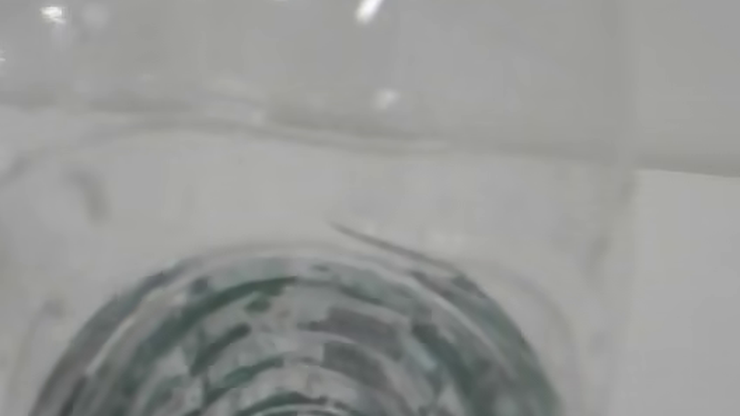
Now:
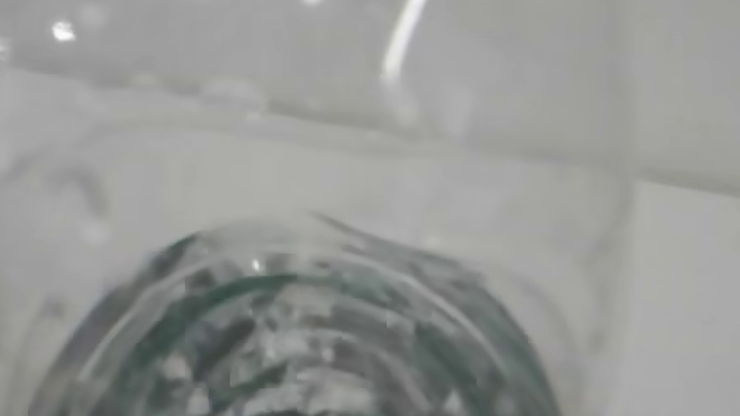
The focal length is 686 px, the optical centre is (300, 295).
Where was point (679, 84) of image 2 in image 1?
out of view
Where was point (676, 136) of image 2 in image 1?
out of view
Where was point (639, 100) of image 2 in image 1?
[719, 80]
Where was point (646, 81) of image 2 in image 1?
[727, 57]
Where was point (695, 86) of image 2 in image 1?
out of view
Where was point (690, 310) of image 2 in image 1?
out of view
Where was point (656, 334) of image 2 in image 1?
out of view
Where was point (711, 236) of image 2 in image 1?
out of view
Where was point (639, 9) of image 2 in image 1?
out of view
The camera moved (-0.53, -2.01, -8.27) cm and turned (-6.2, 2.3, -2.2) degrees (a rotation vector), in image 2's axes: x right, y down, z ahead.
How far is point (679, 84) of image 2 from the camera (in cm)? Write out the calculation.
Match in image 1: out of view, so can't triangulate
Estimated depth ≈ 43.0 cm
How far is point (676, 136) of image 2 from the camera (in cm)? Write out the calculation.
Match in image 1: out of view, so can't triangulate
Estimated depth ≈ 45.3 cm
